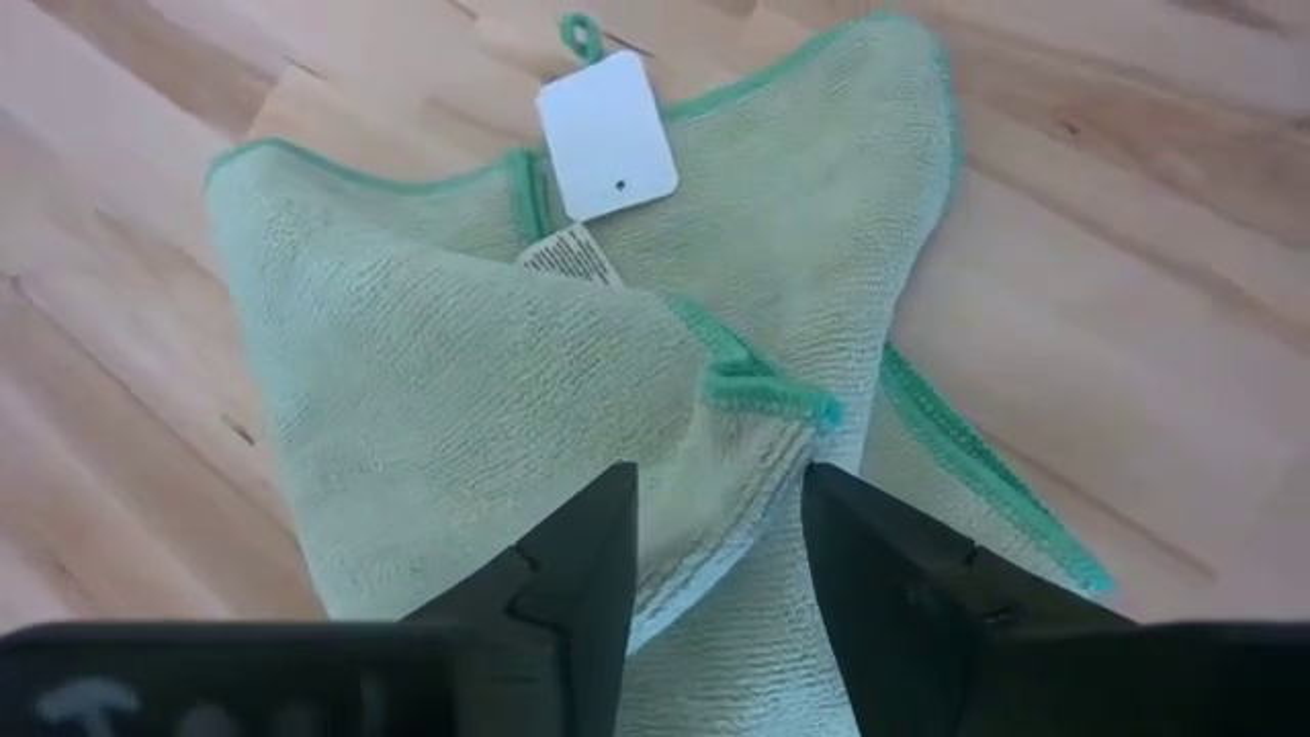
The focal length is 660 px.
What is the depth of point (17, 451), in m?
0.26
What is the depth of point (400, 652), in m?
0.04
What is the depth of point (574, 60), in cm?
21.8
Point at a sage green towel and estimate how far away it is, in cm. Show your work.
Position in the image: (471, 351)
Opposite edges: (285, 497), (888, 333)
Size in pixels = sqrt((888 - 285)^2 + (497 - 333)^2) = 625 px
True size: about 16.1 cm
Depth = focal length * true size / size in pixels = 660 * 16.1 / 625 = 17.0 cm
